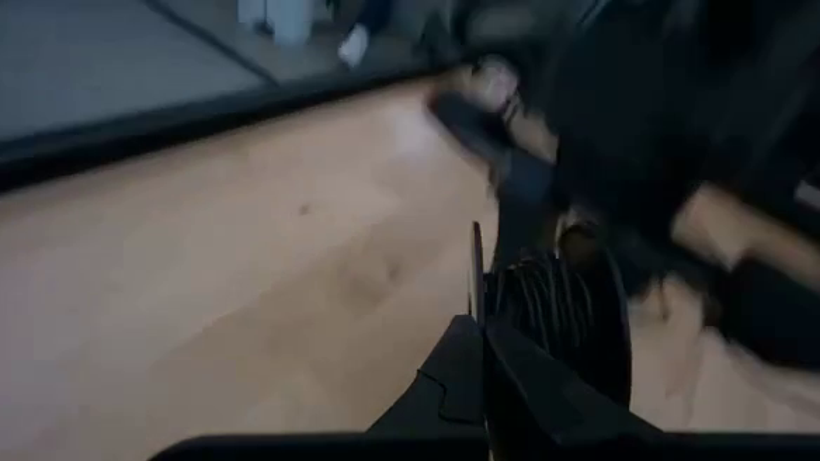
Q1. Gripper needs to go left or right to reach the disc at pixel 558,321? Tell me briefly.
A1. Should be right.

Q2. Report the distance the disc at pixel 558,321 lies ahead of the fingertips along the gripper's heading. Use centimeters. Tell me briefly.
A2. Roughly 1.5 centimetres ahead of the tips.

